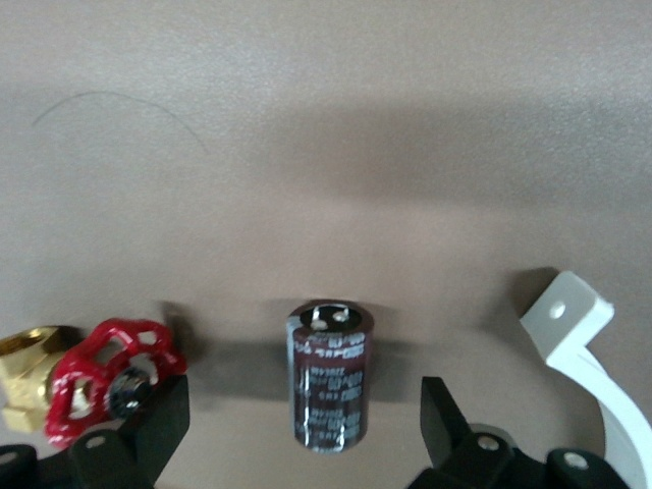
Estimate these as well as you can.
> Wiping the photo from its left edge toward its right edge, which gets reached sooner, the red valve or the dark brown cylindrical capacitor?
the red valve
> Which side of the photo is the red valve on, right or left?
left
